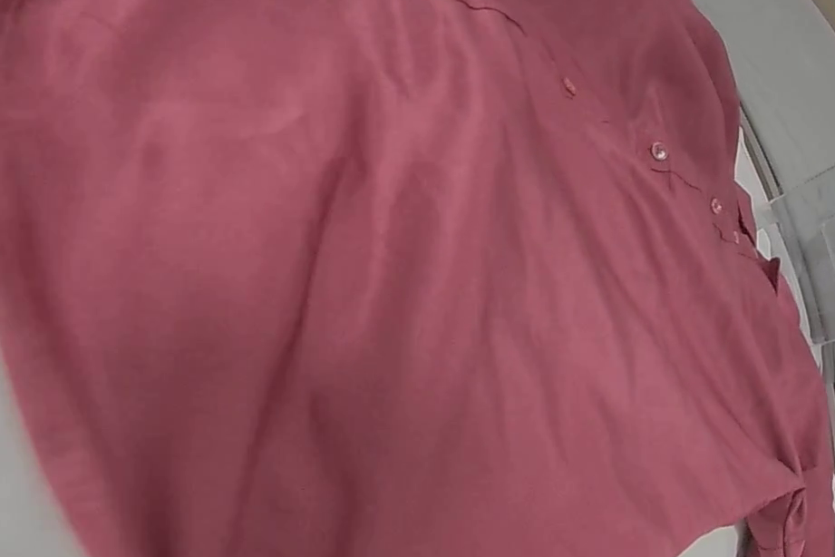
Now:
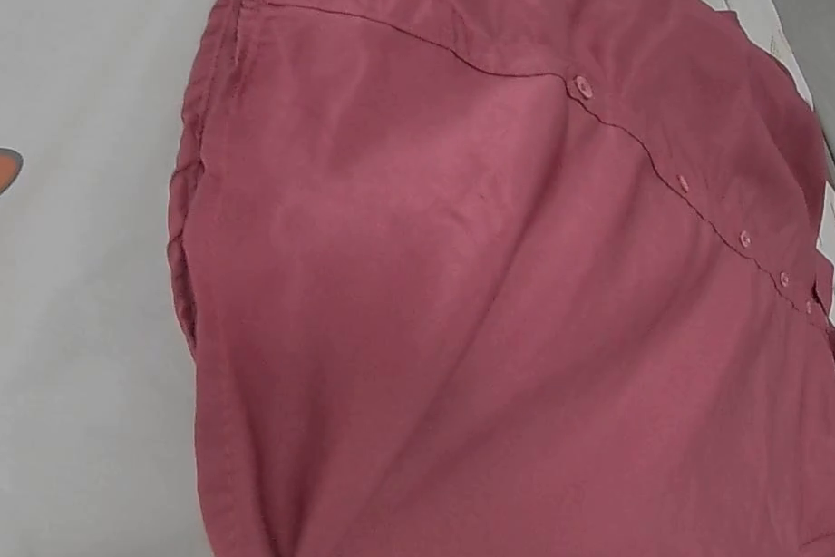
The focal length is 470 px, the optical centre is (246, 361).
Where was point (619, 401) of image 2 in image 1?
[501, 378]
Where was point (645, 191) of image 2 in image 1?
[515, 103]
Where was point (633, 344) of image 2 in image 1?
[515, 295]
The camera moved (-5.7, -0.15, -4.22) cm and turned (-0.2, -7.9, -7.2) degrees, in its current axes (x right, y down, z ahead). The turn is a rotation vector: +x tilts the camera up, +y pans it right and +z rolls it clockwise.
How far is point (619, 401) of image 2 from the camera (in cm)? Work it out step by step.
Same point in image 1: (501, 378)
Lens distortion: too large to triangulate
Depth by eye ≈ 14.3 cm
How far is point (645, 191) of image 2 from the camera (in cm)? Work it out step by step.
Same point in image 1: (515, 103)
Lens distortion: too large to triangulate
Depth by eye ≈ 16.9 cm
